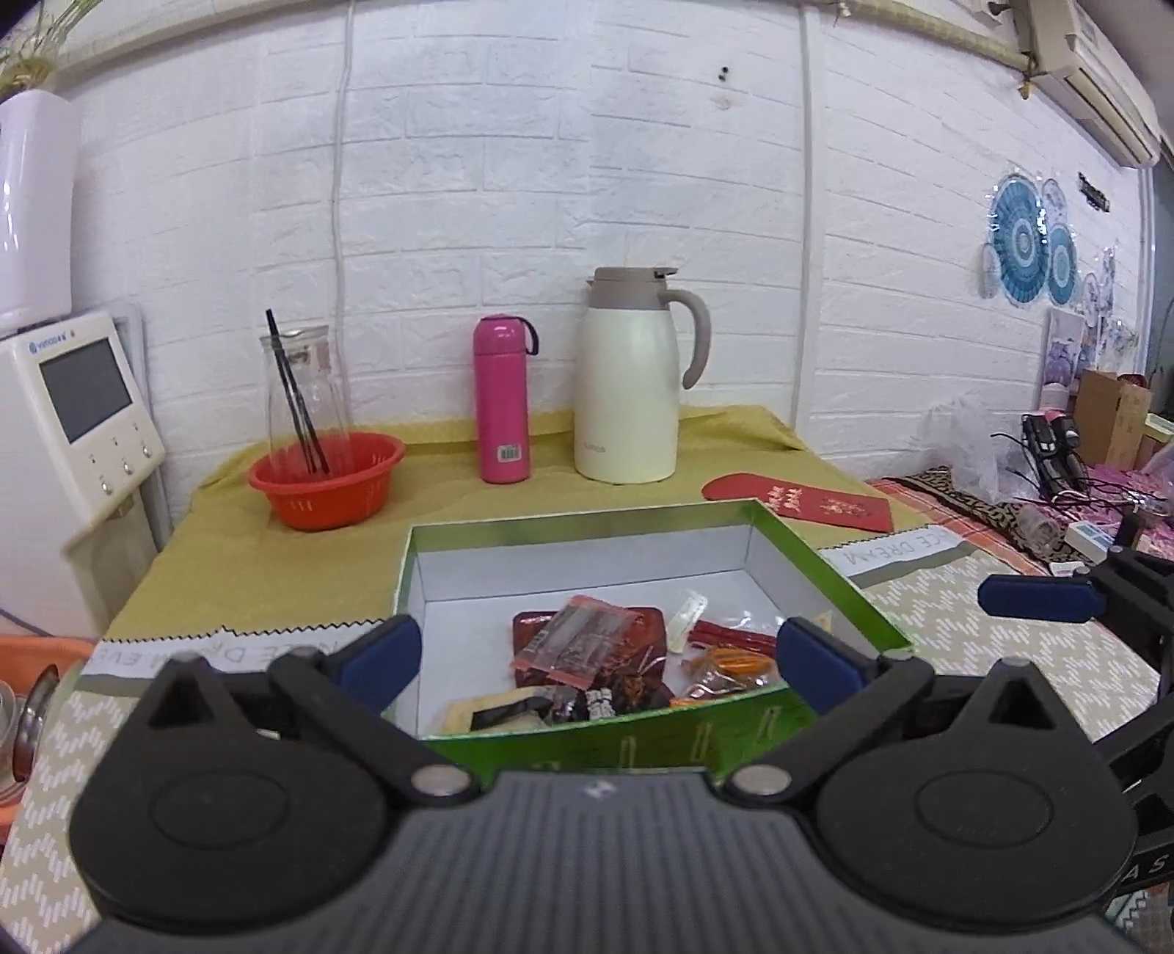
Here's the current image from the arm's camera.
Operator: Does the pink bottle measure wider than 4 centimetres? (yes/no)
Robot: Yes
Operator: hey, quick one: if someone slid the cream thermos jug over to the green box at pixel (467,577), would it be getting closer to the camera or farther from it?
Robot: Closer
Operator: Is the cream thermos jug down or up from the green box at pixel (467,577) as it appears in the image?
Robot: Up
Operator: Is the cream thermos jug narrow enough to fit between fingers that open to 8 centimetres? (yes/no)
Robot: No
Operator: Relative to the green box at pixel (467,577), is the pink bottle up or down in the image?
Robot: Up
